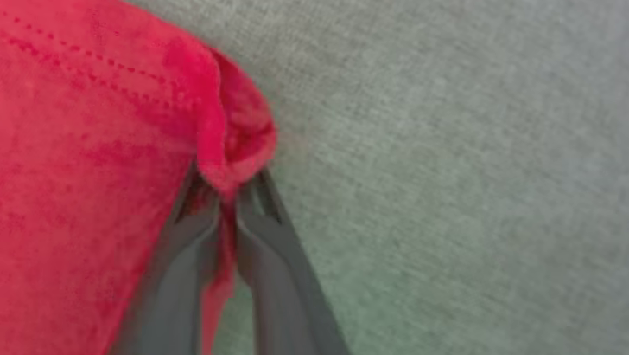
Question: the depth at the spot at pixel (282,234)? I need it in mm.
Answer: 78 mm

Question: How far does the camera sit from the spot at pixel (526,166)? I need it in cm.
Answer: 11.5 cm

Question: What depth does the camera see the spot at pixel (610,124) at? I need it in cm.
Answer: 12.2 cm

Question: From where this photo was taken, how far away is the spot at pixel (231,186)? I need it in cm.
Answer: 8.7 cm

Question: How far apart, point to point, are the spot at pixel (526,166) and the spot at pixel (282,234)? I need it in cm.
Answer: 6.9 cm

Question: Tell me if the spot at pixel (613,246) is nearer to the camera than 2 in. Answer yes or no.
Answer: no

